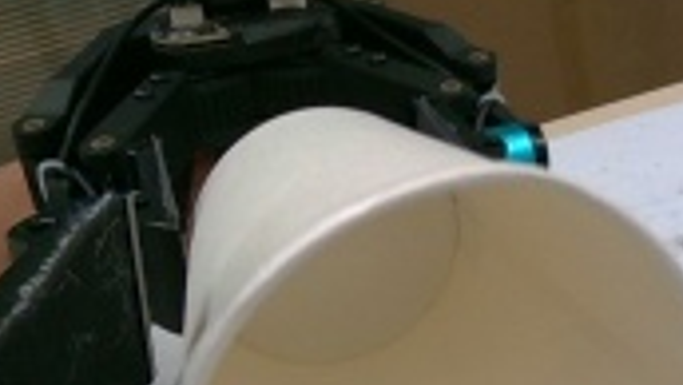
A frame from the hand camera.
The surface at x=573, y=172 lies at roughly 51.6 centimetres from the camera.
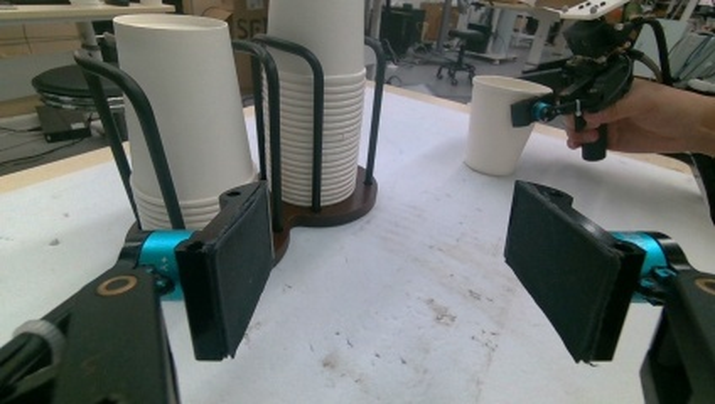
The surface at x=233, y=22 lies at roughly 228.9 centimetres from the camera.
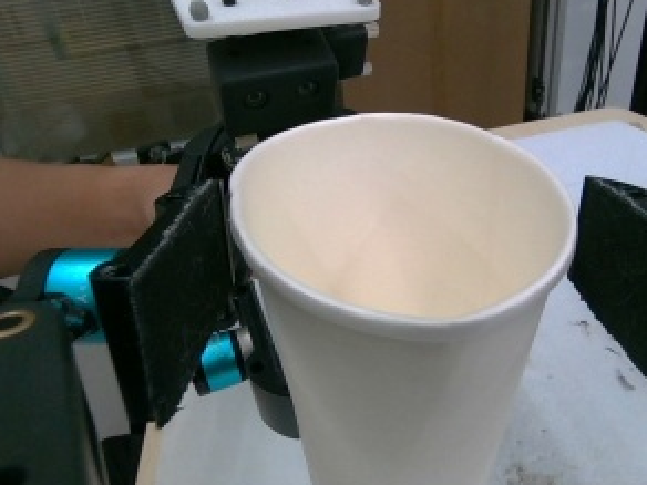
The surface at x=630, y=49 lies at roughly 131.5 centimetres from the camera.
